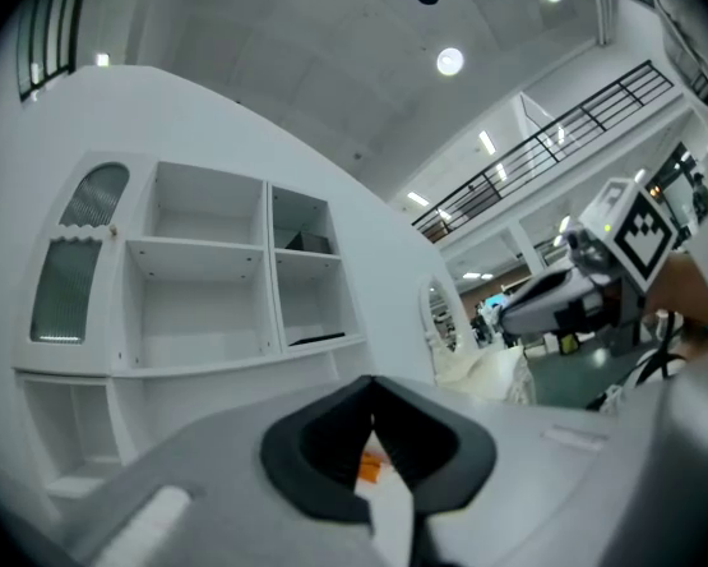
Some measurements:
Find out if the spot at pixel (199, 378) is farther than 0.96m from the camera No
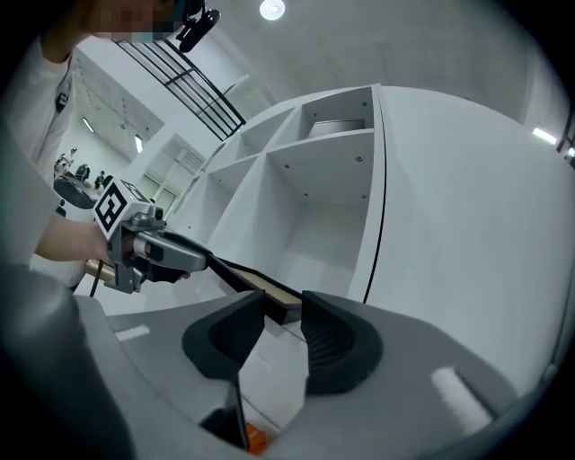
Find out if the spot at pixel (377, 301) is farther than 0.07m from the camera Yes
